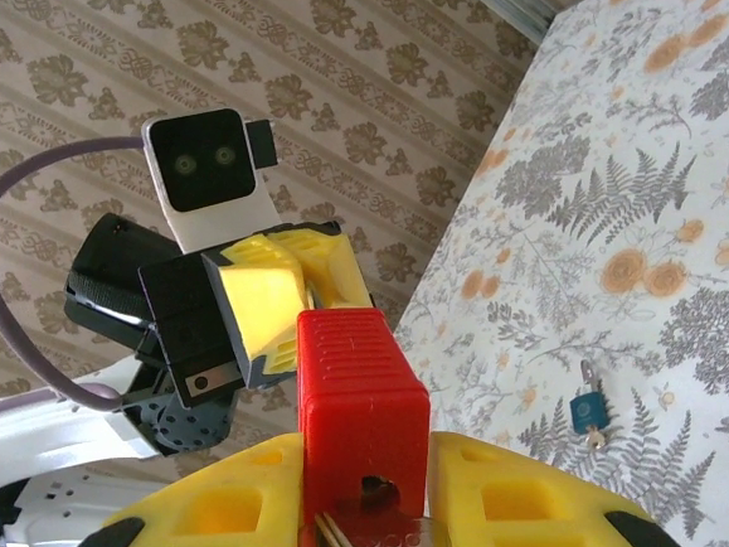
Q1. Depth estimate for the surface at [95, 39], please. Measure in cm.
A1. ~65.0 cm

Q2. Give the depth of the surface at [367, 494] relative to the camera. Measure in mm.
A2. ~78 mm

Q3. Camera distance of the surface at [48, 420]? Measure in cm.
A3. ~34.5 cm

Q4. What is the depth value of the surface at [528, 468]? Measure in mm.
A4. ~74 mm

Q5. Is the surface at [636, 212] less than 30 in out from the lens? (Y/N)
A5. Y

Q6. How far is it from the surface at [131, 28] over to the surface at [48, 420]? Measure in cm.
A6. ~54.5 cm

